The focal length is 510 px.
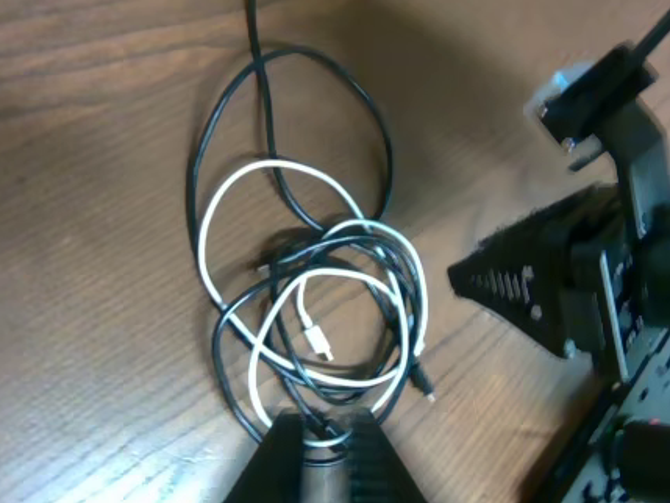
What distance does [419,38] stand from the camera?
408mm

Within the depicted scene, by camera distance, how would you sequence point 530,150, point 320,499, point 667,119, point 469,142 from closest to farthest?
1. point 320,499
2. point 469,142
3. point 530,150
4. point 667,119

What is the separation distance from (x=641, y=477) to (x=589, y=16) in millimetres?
459

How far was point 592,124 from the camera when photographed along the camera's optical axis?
20.6cm

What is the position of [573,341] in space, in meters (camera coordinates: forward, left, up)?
(0.224, -0.105, -0.040)

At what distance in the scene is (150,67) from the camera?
0.946 feet

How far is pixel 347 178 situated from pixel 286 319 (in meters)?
0.107

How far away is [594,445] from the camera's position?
399mm

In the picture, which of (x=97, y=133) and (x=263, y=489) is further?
(x=97, y=133)

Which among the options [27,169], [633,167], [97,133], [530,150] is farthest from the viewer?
[530,150]

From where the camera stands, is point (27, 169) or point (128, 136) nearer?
point (27, 169)

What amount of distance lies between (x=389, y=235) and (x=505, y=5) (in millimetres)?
277

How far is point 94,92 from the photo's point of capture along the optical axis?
0.885 ft

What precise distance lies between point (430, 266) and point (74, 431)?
0.250 m

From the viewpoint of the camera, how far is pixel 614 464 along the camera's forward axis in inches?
15.55

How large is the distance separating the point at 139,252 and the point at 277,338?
9.3cm

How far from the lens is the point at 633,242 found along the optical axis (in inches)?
8.41

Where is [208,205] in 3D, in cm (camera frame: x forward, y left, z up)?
(29.4, 7.4, 2.7)

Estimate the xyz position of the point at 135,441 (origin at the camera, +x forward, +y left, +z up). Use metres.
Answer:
(0.254, 0.102, -0.097)

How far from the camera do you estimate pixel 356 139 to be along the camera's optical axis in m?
0.359

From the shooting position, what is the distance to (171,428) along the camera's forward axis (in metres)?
0.264

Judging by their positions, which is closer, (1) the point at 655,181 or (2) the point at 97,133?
(1) the point at 655,181

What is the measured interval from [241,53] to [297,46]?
4.1 cm
